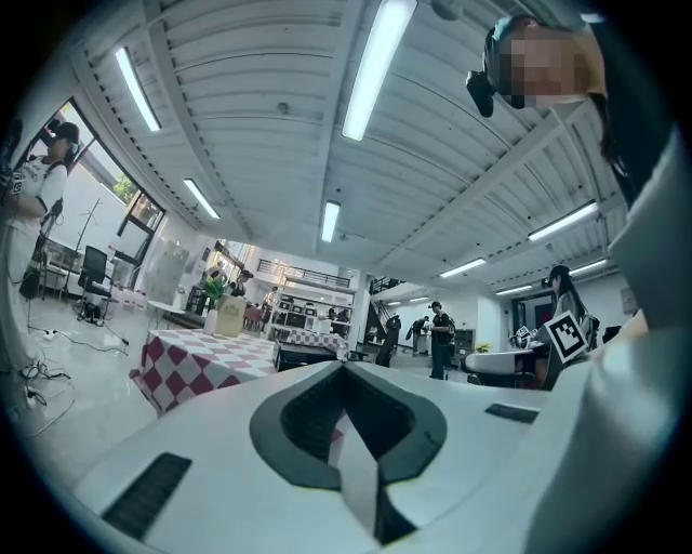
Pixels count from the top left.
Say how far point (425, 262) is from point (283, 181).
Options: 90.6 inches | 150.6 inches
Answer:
150.6 inches
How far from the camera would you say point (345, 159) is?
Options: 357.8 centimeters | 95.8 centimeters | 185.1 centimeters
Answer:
185.1 centimeters
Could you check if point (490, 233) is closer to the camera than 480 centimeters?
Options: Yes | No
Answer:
Yes
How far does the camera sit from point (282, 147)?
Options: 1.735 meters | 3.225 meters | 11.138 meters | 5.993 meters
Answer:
1.735 meters
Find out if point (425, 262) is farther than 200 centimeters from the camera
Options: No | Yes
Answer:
Yes
